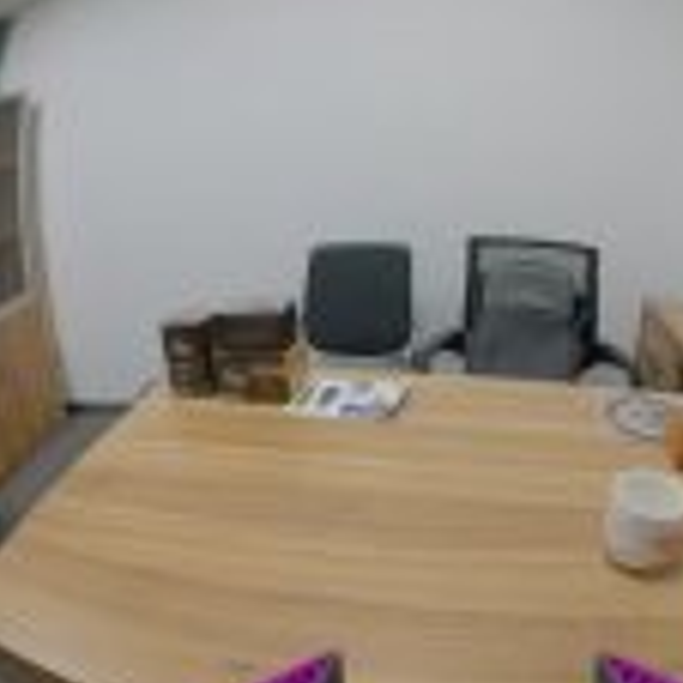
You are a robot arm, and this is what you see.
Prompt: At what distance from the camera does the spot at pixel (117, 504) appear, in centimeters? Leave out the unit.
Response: 69.3

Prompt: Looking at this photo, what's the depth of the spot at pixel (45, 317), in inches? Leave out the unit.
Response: 96.4

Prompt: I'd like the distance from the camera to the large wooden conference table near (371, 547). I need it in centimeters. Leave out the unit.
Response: 56.4

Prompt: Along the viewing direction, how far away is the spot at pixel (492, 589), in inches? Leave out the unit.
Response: 18.9

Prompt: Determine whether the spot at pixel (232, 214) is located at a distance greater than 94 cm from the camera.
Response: Yes

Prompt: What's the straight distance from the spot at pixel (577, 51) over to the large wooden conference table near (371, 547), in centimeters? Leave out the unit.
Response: 185.2

